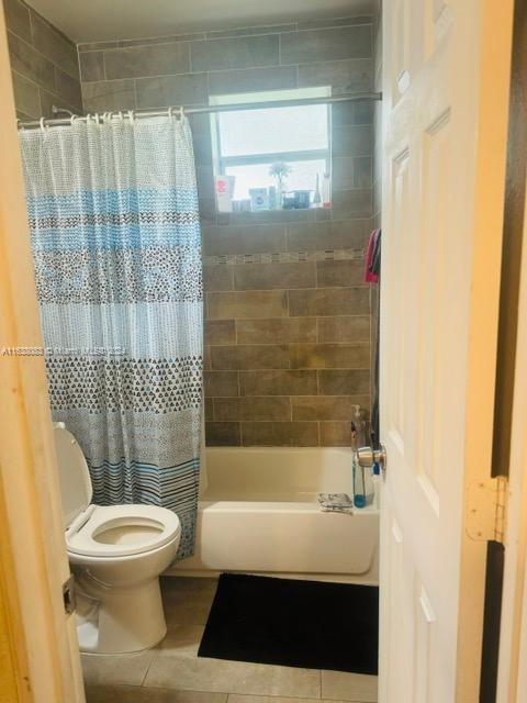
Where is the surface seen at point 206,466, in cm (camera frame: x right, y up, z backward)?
(-35, -71, -283)

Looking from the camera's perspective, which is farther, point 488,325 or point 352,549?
point 352,549

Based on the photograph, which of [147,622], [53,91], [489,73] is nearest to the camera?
[489,73]

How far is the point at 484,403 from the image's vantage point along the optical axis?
0.58 meters

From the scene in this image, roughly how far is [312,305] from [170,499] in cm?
132

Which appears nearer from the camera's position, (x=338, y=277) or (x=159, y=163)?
(x=159, y=163)

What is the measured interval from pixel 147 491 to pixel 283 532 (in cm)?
68

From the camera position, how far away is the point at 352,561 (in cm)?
210

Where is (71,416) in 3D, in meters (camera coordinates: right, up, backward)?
(-0.93, -0.32, -2.21)

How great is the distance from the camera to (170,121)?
1999 millimetres

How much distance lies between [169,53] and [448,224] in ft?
8.28

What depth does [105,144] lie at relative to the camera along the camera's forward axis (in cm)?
202

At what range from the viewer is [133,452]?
2191 millimetres

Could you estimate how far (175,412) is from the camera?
214 centimetres

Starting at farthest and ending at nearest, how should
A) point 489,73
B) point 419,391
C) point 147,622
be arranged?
point 147,622 → point 419,391 → point 489,73

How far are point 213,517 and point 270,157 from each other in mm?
2038

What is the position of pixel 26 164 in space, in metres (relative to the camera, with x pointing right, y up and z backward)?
(-1.06, 0.84, -2.04)

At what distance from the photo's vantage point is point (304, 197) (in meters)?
2.60

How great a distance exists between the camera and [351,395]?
9.00 feet

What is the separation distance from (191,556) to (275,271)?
1.59 m

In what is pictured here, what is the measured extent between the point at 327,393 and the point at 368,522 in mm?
880

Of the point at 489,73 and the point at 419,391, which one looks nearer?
the point at 489,73

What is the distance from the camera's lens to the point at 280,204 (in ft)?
8.56
